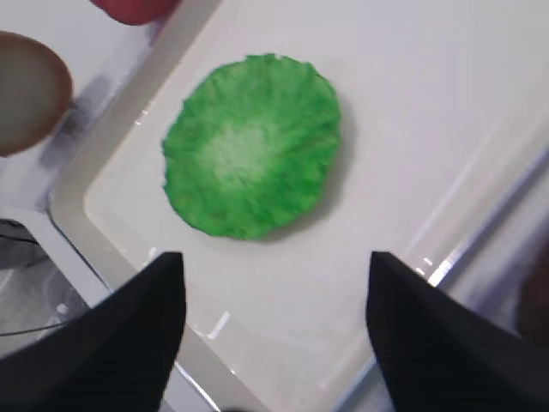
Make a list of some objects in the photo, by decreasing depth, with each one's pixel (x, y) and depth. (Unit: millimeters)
- brown round object: [36, 85]; 318 mm
- green lettuce leaf: [253, 148]; 257 mm
- white tray: [443, 103]; 242 mm

